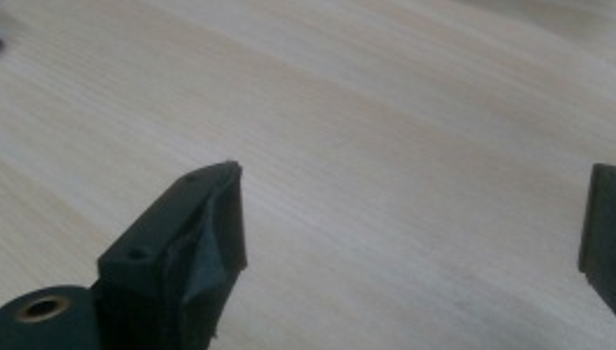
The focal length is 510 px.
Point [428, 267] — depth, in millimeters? 139 mm.
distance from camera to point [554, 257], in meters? 0.133 m.
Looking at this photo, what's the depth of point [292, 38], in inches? 7.5 in.
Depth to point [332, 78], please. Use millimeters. 178 mm.
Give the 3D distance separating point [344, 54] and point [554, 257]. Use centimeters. 9.9 cm.
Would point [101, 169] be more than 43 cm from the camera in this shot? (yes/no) No.
